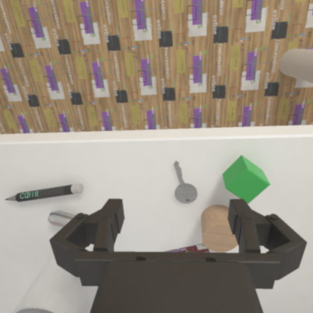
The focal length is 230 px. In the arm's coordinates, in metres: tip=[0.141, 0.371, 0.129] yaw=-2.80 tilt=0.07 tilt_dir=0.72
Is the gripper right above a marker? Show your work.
Marker: at (48, 193)
Spot straight below the gripper: (180, 157)
Gap right in the picture ≈ -0.152 m
Gap up in the picture ≈ -0.047 m
Picture right, in the arm's axes = (cos(yaw), sin(yaw)) = (cos(-2.80), sin(-2.80)) = (-0.942, -0.335)
Picture up, in the arm's axes = (-sin(yaw), cos(yaw)) = (0.335, -0.942)
Move = gap right · picture right + gap up · picture up = -0.152 · (-0.942, -0.335) + (-0.047) · (0.335, -0.942) = (0.127, 0.095) m
New position = tip + move = (0.141, 0.371) + (0.127, 0.095) = (0.268, 0.466) m
Length of the move = √(0.127² + 0.095²) = 0.159 m
Lined up (within 0.02 m)? 0.159 ≥ 0.02, so no
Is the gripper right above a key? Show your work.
Key: at (184, 188)
Spot straight below the gripper: (180, 157)
Gap right in the picture ≈ 0.004 m
Gap up in the picture ≈ -0.036 m
Picture right, in the arm's axes = (cos(yaw), sin(yaw)) = (cos(-2.80), sin(-2.80)) = (-0.942, -0.335)
Picture up, in the arm's axes = (-sin(yaw), cos(yaw)) = (0.335, -0.942)
Move = gap right · picture right + gap up · picture up = 0.004 · (-0.942, -0.335) + (-0.036) · (0.335, -0.942) = (-0.016, 0.033) m
New position = tip + move = (0.141, 0.371) + (-0.016, 0.033) = (0.125, 0.404) m
Length of the move = √((-0.016)² + 0.033²) = 0.037 m
Lined up (within 0.02 m)? 0.037 ≥ 0.02, so no
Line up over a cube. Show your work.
Cube: at (245, 179)
Spot straight below the gripper: (180, 157)
Gap right in the picture ≈ 0.060 m
Gap up in the picture ≈ -0.007 m
Picture right, in the arm's axes = (cos(yaw), sin(yaw)) = (cos(-2.80), sin(-2.80)) = (-0.942, -0.335)
Picture up, in the arm's axes = (-sin(yaw), cos(yaw)) = (0.335, -0.942)
Move = gap right · picture right + gap up · picture up = 0.060 · (-0.942, -0.335) + (-0.007) · (0.335, -0.942) = (-0.059, -0.014) m
New position = tip + move = (0.141, 0.371) + (-0.059, -0.014) = (0.082, 0.357) m
Length of the move = √((-0.059)² + (-0.014)²) = 0.061 m
Lined up already (within 0.02 m)? 0.061 ≥ 0.02, so no
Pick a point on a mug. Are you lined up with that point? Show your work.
Mug: at (56, 292)
Spot straight below the gripper: (180, 157)
Gap right in the picture ≈ -0.127 m
Gap up in the picture ≈ -0.128 m
Picture right, in the arm's axes = (cos(yaw), sin(yaw)) = (cos(-2.80), sin(-2.80)) = (-0.942, -0.335)
Picture up, in the arm's axes = (-sin(yaw), cos(yaw)) = (0.335, -0.942)
Move = gap right · picture right + gap up · picture up = -0.127 · (-0.942, -0.335) + (-0.128) · (0.335, -0.942) = (0.077, 0.163) m
New position = tip + move = (0.141, 0.371) + (0.077, 0.163) = (0.218, 0.534) m
Length of the move = √(0.077² + 0.163²) = 0.180 m
Lined up (within 0.02 m)? 0.180 ≥ 0.02, so no
